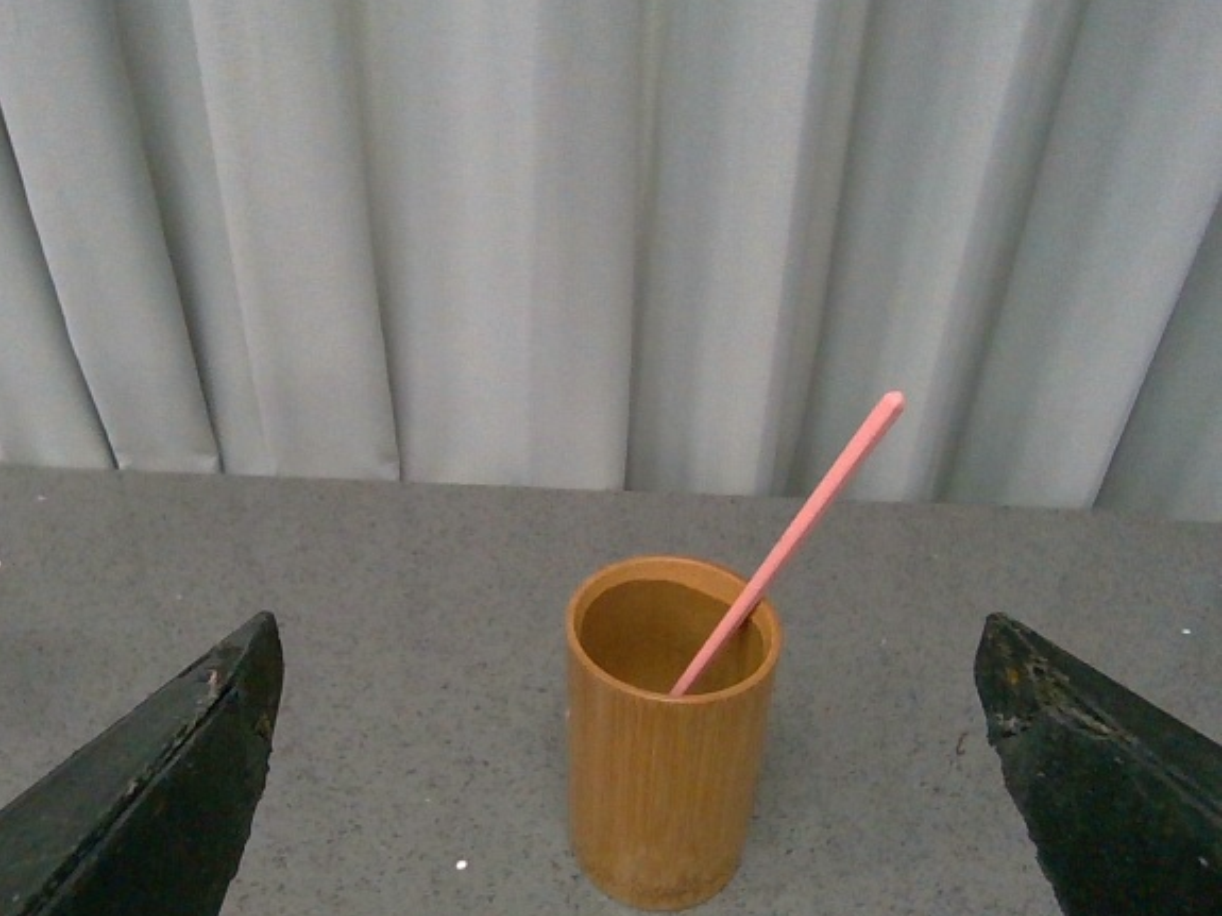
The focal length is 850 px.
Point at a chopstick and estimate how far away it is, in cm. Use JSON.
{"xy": [791, 543], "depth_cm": 31.4}
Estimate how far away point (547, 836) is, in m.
0.390
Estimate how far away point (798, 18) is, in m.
0.479
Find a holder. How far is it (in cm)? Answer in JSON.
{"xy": [670, 747], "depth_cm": 30.6}
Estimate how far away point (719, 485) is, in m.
0.653
